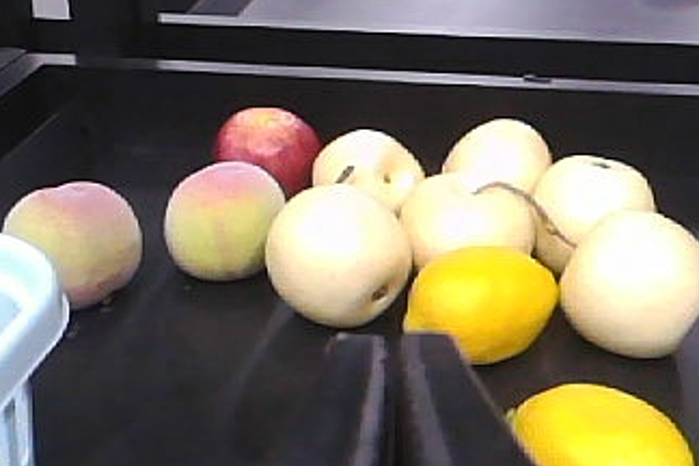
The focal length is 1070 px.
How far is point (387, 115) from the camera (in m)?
0.836
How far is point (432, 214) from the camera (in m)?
0.645
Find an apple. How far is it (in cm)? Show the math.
Pixel: (221, 212)
Edge pixels: (201, 276), (239, 162)
Span in the image = sqrt((239 - 201)**2 + (276 - 162)**2) = 120 px
Actual span ~ 7.7 cm
Depth = focal length * actual span / span in the image = 1070 * 7.7 / 120 = 68.7 cm
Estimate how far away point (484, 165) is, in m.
0.696
